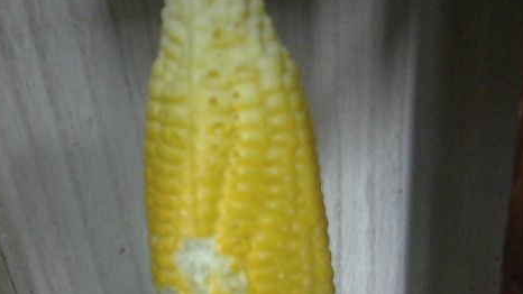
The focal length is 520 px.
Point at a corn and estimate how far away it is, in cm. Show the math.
Position in the image: (235, 216)
Edges: (145, 195), (320, 181)
Apparent span = √((320 − 145)² + (195 − 181)²) = 176 px
Physical span ≈ 4.1 cm
Distance = focal length × physical span ÷ apparent span = 520 × 4.1 ÷ 176 = 12.1 cm
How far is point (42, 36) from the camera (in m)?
0.174
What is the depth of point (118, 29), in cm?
17.7
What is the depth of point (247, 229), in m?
0.117
